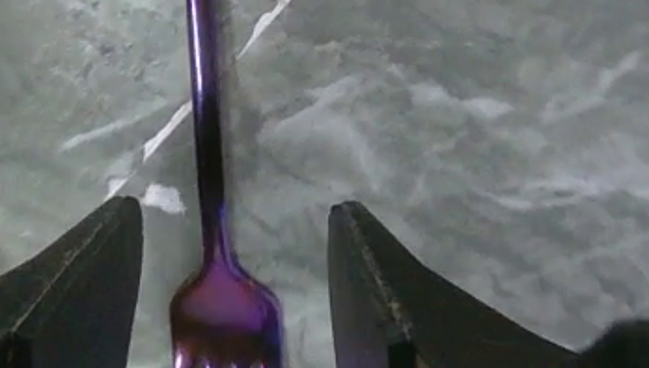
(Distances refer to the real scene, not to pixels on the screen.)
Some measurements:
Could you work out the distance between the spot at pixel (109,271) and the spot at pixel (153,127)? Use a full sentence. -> In the real scene, the spot at pixel (109,271) and the spot at pixel (153,127) are separated by 47 millimeters, point to point.
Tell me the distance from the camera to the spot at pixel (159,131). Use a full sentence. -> The camera sees the spot at pixel (159,131) at a depth of 157 millimeters.
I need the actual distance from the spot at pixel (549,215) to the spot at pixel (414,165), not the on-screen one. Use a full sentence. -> The Euclidean distance from the spot at pixel (549,215) to the spot at pixel (414,165) measures 28 millimeters.
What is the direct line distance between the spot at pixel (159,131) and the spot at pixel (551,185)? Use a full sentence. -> From the spot at pixel (159,131) to the spot at pixel (551,185) it is 77 millimeters.
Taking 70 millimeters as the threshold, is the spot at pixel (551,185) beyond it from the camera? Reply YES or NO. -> YES
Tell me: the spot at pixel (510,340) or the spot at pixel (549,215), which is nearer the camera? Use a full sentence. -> Out of the spot at pixel (510,340) and the spot at pixel (549,215), closest to the camera is the spot at pixel (510,340).
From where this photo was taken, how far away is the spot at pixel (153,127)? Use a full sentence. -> Looking through the camera, the spot at pixel (153,127) is about 157 millimeters away.
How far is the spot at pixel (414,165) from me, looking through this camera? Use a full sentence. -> The depth of the spot at pixel (414,165) is 159 millimeters.
